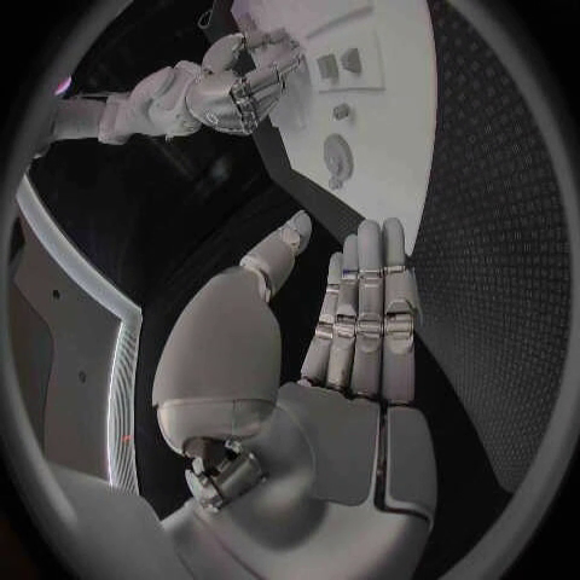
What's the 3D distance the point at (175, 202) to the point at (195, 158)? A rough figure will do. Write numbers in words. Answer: Thirty-three centimetres
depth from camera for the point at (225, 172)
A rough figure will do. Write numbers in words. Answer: One hundred seventeen centimetres
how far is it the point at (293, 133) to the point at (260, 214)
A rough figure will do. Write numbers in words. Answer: One hundred fifteen centimetres
